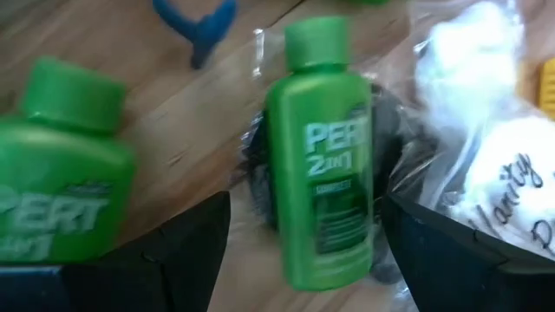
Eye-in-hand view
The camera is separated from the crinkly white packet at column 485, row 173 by 0.126 meters.
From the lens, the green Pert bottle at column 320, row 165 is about 0.096 meters away.
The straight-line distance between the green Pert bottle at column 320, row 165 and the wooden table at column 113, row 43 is 0.079 meters.
